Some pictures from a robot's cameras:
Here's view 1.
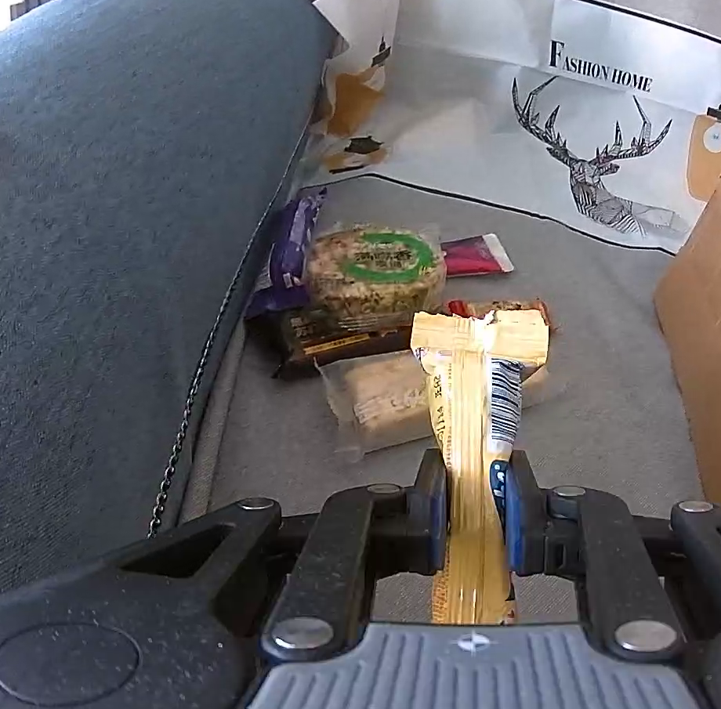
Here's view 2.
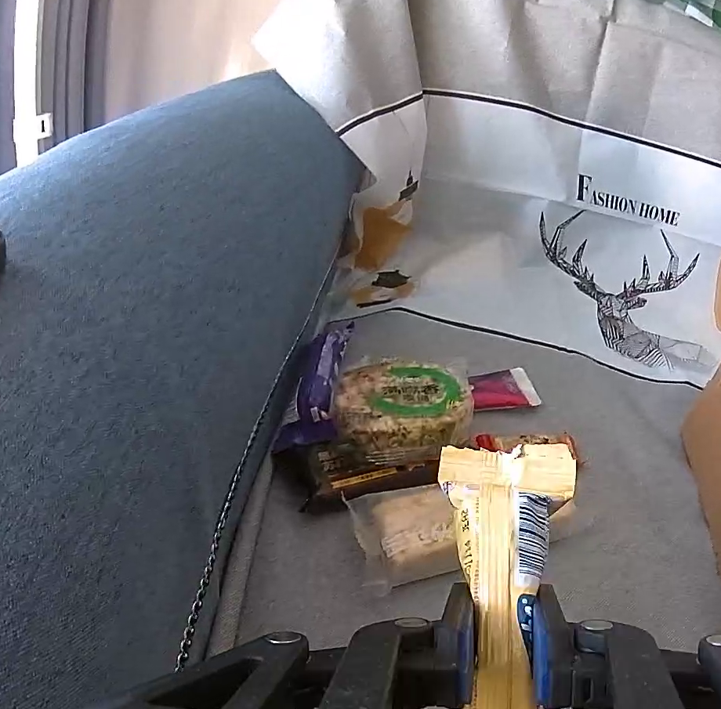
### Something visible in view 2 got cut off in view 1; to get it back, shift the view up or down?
up

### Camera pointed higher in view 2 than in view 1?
yes

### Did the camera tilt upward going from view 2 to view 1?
no

